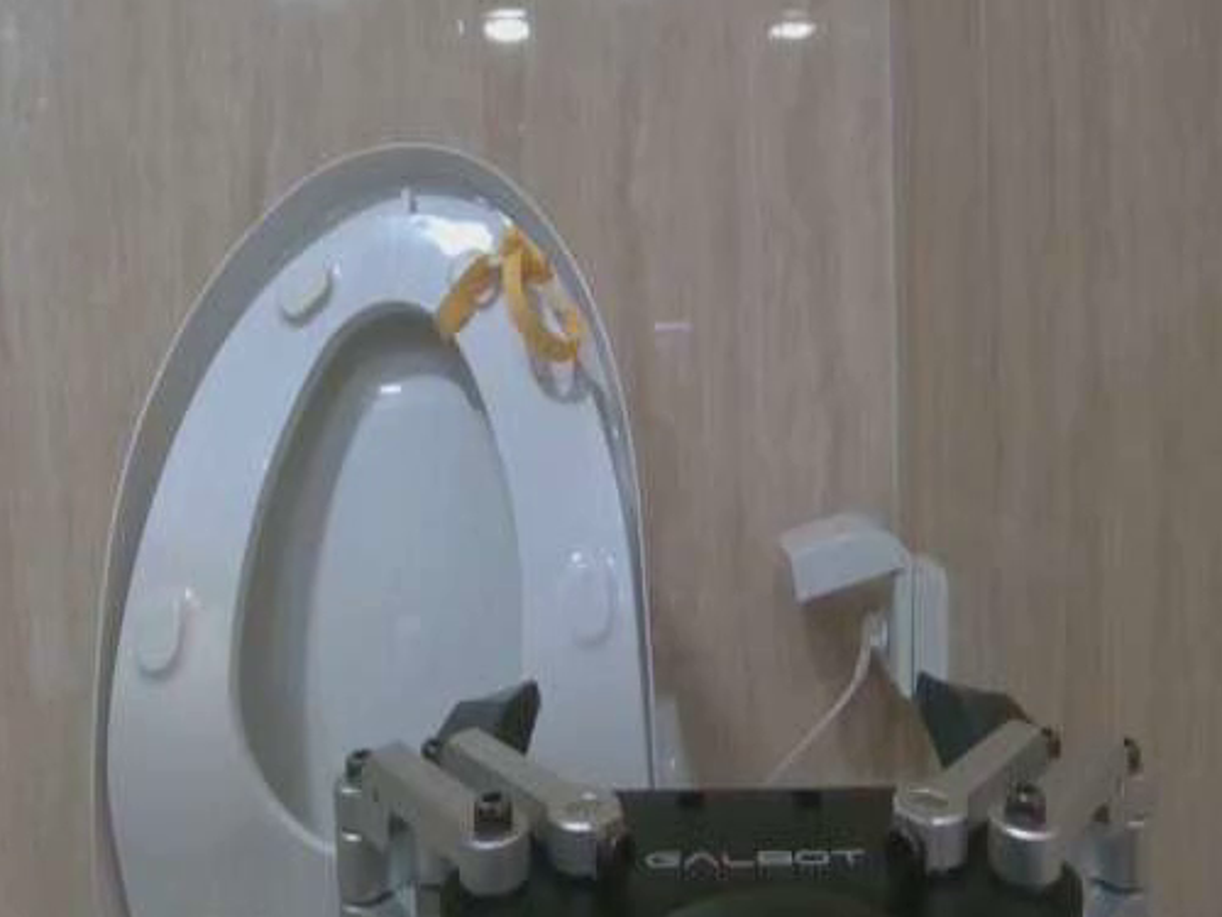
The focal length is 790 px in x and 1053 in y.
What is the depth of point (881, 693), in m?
0.92
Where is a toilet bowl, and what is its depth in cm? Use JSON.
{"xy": [377, 522], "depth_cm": 62.4}
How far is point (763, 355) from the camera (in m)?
0.93
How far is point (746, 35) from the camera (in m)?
0.89
